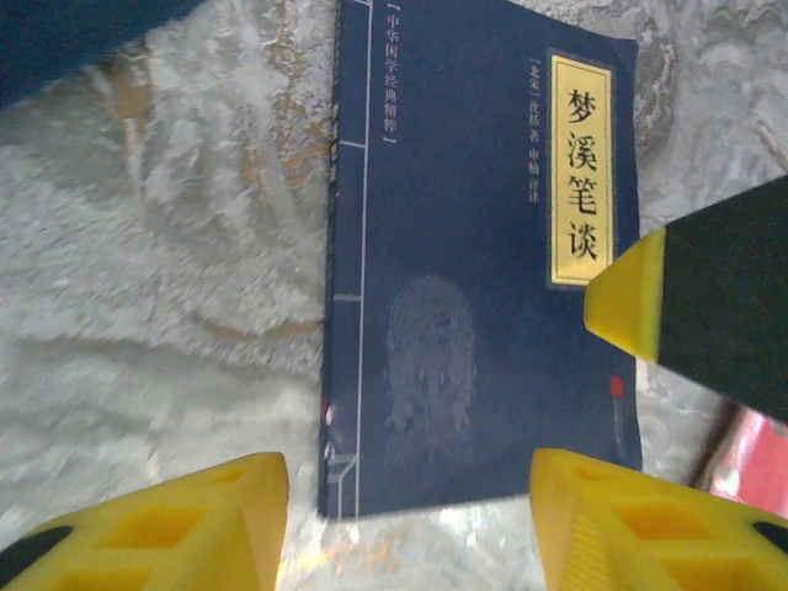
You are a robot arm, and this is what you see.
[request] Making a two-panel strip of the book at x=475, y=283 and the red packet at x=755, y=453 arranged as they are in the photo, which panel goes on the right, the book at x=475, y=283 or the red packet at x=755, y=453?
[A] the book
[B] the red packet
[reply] B
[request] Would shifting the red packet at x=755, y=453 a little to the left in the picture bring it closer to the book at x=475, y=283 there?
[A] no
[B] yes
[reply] B
